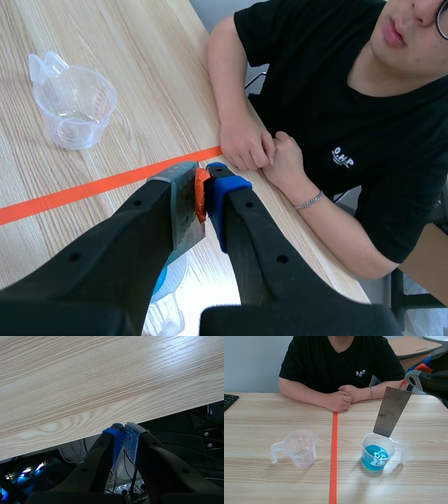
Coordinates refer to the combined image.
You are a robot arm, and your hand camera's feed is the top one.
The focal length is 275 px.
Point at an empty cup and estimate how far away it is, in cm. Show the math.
Pixel: (72, 105)
Endpoints: (48, 136), (78, 67)
Span in pixels = sqrt((78 - 48)**2 + (136 - 67)**2) = 75 px
Real span ~ 10.1 cm
Depth = focal length * real span / span in pixels = 275 * 10.1 / 75 = 37.0 cm
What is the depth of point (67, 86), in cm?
36.9
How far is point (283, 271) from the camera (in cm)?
6.3
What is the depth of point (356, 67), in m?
0.51
